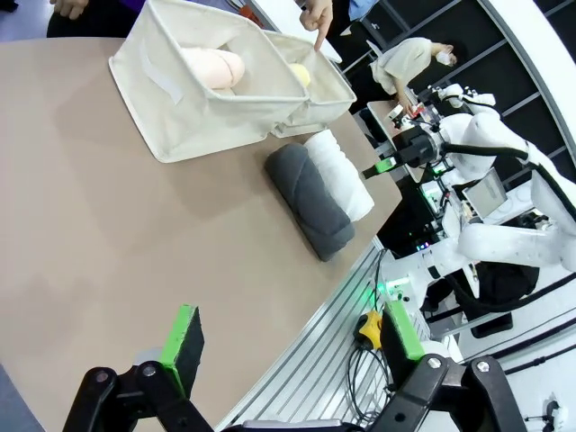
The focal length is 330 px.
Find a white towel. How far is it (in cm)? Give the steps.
Pixel: (338, 173)
Edges: (317, 134), (362, 216)
Apparent size = √((362 − 317)² + (216 − 134)²) = 94 px
Physical size ≈ 20.3 cm
Distance = focal length × physical size / apparent size = 330 × 20.3 / 94 = 71.3 cm
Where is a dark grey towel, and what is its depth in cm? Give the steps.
Pixel: (327, 227)
Edges: (279, 150), (340, 248)
Apparent size = √((340 − 279)² + (248 − 150)²) = 115 px
Physical size ≈ 20.6 cm
Distance = focal length × physical size / apparent size = 330 × 20.6 / 115 = 59.1 cm
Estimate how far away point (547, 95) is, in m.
2.92
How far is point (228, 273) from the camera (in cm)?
43.6
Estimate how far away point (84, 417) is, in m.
0.07
